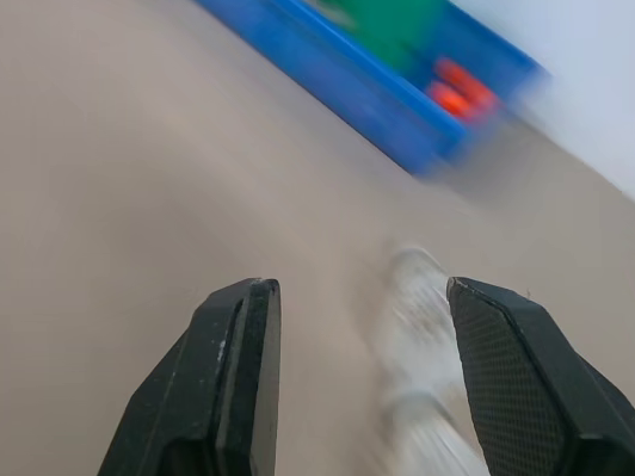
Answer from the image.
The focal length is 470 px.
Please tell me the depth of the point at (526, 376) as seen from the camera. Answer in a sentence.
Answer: The depth is 2.6 inches.
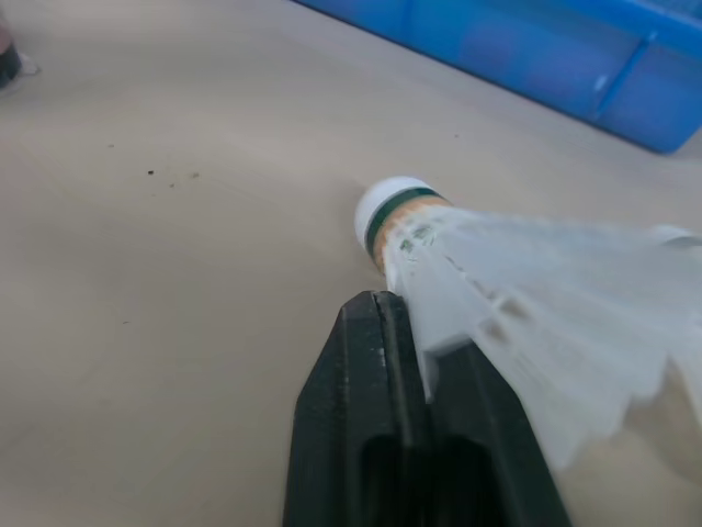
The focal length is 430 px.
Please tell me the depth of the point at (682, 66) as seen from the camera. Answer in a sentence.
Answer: The depth is 7.6 inches.
